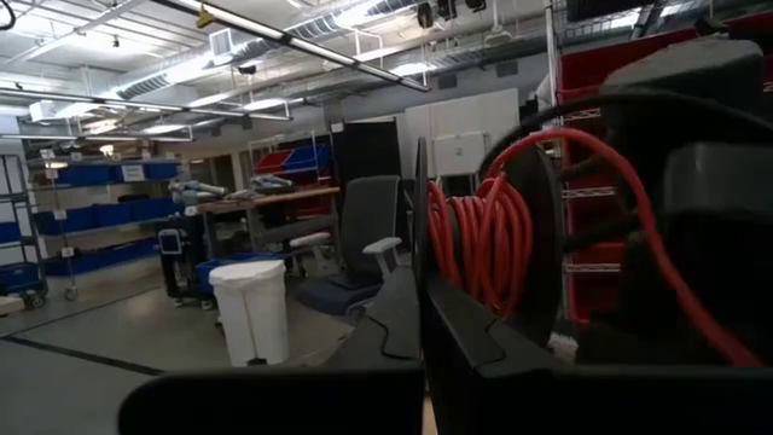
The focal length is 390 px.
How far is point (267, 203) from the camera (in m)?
3.397
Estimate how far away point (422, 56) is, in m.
5.210
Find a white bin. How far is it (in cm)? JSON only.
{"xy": [248, 283], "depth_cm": 229.3}
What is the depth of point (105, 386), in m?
2.353
